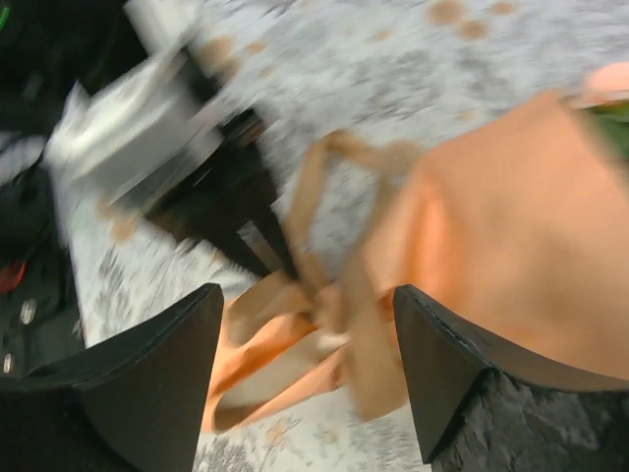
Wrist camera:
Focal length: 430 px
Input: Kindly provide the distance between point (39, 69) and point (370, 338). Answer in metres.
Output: 0.237 m
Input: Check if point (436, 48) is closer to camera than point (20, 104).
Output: no
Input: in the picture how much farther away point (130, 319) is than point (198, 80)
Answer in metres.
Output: 0.242 m
